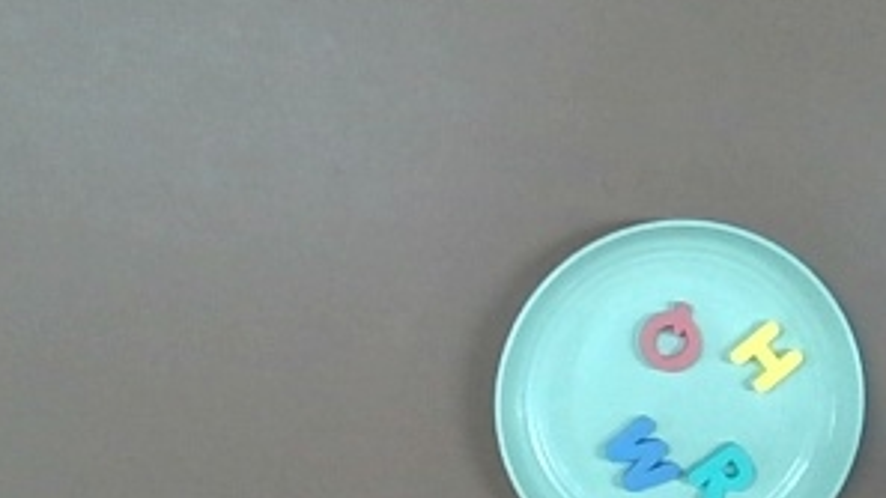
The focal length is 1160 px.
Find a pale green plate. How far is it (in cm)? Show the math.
Pixel: (574, 371)
Edges: (496, 402), (863, 402)
Span in the image = 863 - 496 = 367 px
Physical span: about 19.9 cm
Distance = focal length * physical span / span in the image = 1160 * 19.9 / 367 = 62.9 cm
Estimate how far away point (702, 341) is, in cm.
64.0
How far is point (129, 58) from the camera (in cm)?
62.2
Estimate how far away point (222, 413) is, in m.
0.651
